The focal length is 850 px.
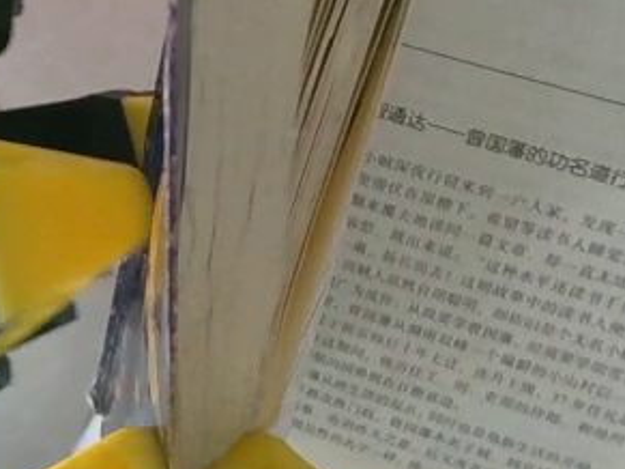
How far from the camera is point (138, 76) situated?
28.56 inches

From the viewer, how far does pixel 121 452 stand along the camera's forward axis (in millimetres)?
85

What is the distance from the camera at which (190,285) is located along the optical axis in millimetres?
78

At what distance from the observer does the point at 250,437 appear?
0.295ft

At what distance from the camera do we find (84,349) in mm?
803

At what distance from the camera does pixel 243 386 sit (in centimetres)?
8.8

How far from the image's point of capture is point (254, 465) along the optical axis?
84 millimetres

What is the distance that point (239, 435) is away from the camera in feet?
0.292

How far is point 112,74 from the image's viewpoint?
2.337 feet
